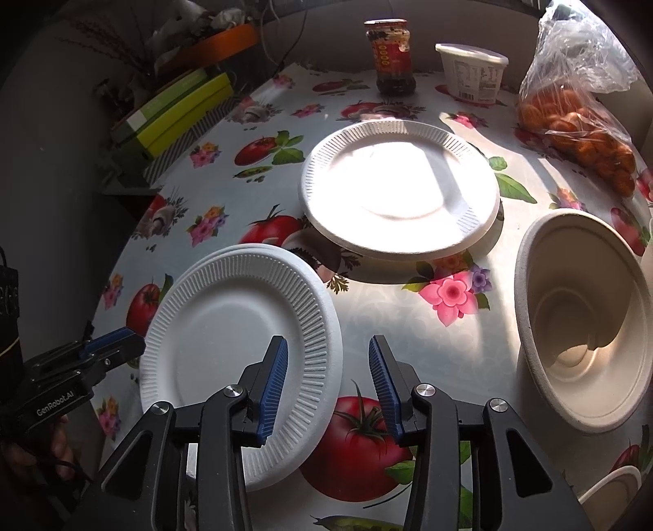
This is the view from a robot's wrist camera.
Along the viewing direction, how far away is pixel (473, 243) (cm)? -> Estimated at 15.3 cm.
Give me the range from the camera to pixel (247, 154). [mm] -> That's 312 mm.
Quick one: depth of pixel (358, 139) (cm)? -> The camera is 23.0 cm from pixel (358, 139).
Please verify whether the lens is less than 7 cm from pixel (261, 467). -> No.
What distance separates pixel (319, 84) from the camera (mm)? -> The depth is 418 mm.
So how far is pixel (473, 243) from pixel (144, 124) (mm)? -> They're about 599 mm apart.
